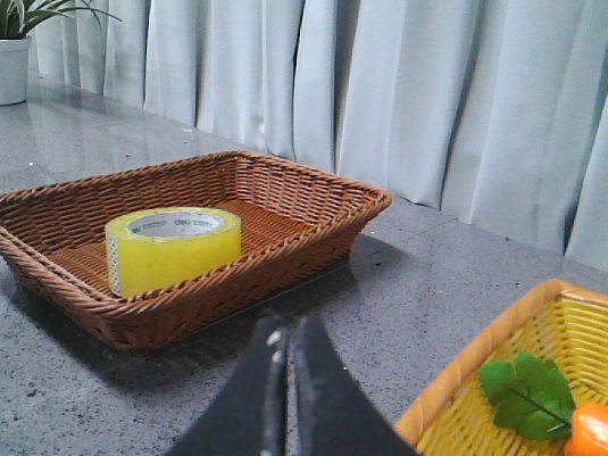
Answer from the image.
Q: Say the depth of the yellow basket at x=464, y=376.
A: ~31.2 cm.
Q: am i right that the surface at x=235, y=51 is further from camera than the surface at x=418, y=107
A: Yep.
Q: Measure the yellow basket at x=464, y=376 to the surface at x=243, y=235, straight line.
A: ~32.2 cm.
Q: Camera-to-surface at x=377, y=130 range?
A: ~77.1 cm.
Q: What's the z-distance of the surface at x=243, y=235 from the camera?
A: ~58.7 cm.
Q: How far off is the surface at x=315, y=243 from whoever took this picture?
A: ~49.0 cm.
Q: Compute the depth of the surface at x=271, y=445 in camera coordinates.
A: ~7.2 cm.
